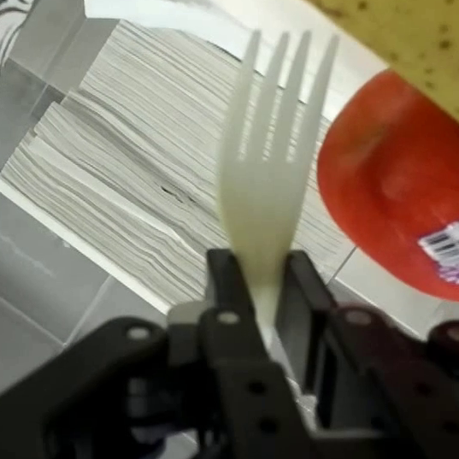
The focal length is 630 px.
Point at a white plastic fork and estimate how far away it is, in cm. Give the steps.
Pixel: (265, 156)
Edge pixels: (218, 175), (304, 192)
Size in pixels = sqrt((304 - 218)**2 + (192 - 175)**2) = 88 px
Actual size ~ 2.3 cm
Distance from the camera = focal length * actual size / size in pixels = 630 * 2.3 / 88 = 16.5 cm
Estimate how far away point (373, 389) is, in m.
0.100
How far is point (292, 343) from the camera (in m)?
0.150
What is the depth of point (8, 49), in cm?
25.7
